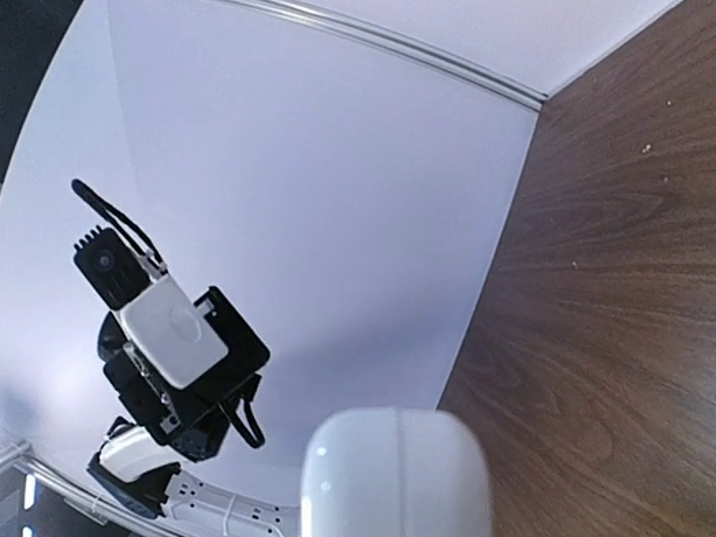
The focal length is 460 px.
pixel (163, 167)–pixel (392, 395) distance (inches)	22
pixel (580, 145)–pixel (22, 23) distance (inches)	112
pixel (342, 504)–pixel (249, 153) distance (inches)	30
